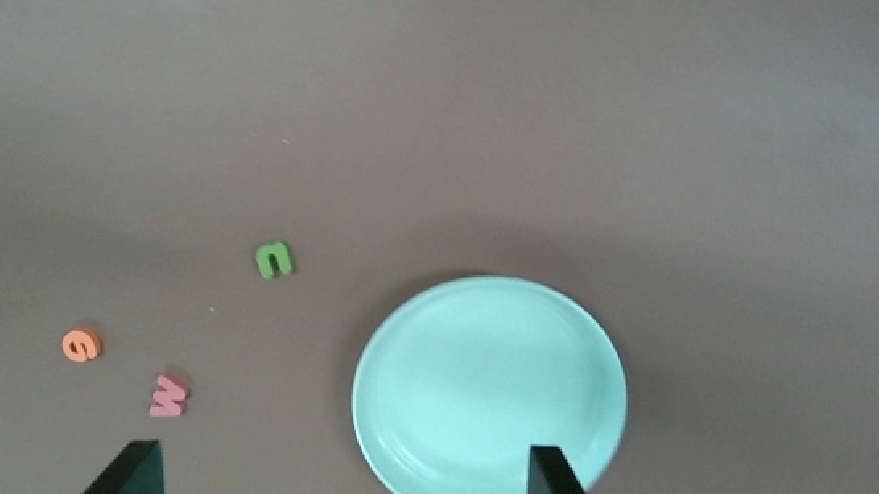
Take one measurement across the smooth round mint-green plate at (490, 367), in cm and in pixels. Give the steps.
Actual size ≈ 20.1 cm
Edge pixels: (369, 464), (606, 334)
Size in pixels = √((606 − 369)² + (464 − 334)²) = 270 px
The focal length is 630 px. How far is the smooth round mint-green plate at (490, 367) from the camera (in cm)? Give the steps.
Distance = focal length × actual size ÷ size in pixels = 630 × 20.1 ÷ 270 = 46.9 cm
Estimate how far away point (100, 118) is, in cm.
44.3
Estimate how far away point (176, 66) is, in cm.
43.3
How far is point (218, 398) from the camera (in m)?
0.487
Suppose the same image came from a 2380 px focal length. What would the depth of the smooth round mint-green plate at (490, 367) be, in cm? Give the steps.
Distance = focal length × actual size ÷ size in pixels = 2380 × 20.1 ÷ 270 = 177.2 cm
